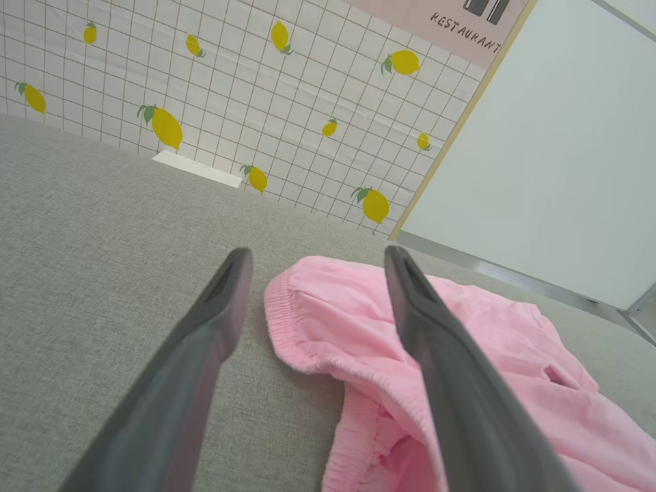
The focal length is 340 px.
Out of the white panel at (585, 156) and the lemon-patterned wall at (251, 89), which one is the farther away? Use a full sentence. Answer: Of the pair the white panel at (585, 156) and the lemon-patterned wall at (251, 89), the one farther out is the white panel.
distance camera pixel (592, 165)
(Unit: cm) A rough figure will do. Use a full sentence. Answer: Pixel (592, 165) lies at roughly 104 centimetres from the camera.
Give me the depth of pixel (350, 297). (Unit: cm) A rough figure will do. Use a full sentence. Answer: In camera coordinates, pixel (350, 297) has a depth of 24 centimetres.
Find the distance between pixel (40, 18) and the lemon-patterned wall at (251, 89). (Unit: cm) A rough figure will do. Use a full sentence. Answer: In the real scene, pixel (40, 18) and the lemon-patterned wall at (251, 89) are separated by 50 centimetres, point to point.
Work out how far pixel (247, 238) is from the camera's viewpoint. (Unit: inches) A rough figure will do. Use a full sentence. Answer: Seen from the camera, pixel (247, 238) lies at a depth of 12 inches.
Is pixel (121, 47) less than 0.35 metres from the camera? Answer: no
